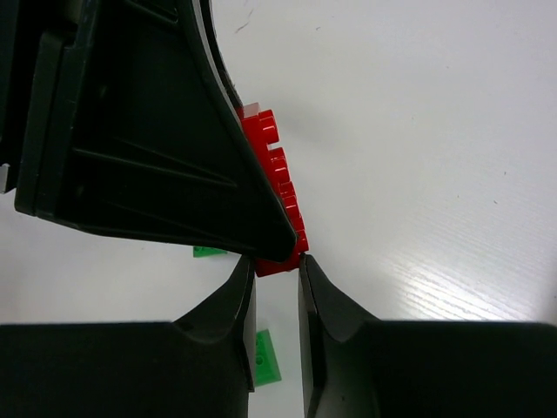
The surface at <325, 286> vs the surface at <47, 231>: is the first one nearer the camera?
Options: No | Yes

Yes

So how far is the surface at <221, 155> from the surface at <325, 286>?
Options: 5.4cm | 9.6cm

5.4cm

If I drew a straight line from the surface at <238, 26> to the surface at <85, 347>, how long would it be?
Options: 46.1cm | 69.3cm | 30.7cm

46.1cm

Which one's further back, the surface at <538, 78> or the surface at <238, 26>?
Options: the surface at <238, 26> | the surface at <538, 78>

the surface at <238, 26>

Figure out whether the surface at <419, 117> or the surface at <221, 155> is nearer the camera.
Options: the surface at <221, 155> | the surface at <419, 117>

the surface at <221, 155>

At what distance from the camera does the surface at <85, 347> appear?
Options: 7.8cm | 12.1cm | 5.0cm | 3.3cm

3.3cm

